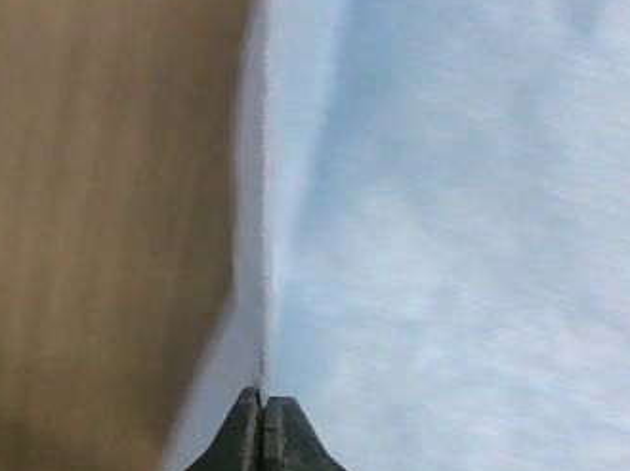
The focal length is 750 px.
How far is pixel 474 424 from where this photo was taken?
22.1cm

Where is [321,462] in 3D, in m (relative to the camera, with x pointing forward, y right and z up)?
(0.105, 0.001, -0.032)

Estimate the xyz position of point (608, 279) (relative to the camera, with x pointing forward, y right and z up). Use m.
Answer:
(0.212, 0.082, -0.013)

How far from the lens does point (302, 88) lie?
21.1cm

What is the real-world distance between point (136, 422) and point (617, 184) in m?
0.16

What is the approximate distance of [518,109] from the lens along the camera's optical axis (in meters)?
0.20

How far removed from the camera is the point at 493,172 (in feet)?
0.68

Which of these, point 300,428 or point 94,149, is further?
point 94,149

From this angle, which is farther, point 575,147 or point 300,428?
point 575,147

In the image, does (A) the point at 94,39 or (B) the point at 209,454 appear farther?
(A) the point at 94,39

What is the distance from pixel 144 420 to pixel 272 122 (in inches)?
4.14

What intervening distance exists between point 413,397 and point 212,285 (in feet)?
0.23

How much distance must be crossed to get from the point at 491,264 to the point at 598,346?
1.57 inches

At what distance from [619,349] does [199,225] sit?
127 mm

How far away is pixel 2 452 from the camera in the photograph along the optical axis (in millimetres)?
247

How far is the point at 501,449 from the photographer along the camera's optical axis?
0.22 metres

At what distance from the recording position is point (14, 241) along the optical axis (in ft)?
0.75

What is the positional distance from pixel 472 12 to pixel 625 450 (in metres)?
0.14

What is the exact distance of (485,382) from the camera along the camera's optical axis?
21.8 centimetres

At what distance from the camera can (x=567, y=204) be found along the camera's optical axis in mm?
208

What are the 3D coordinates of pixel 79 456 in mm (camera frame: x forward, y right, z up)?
(245, -80, -75)
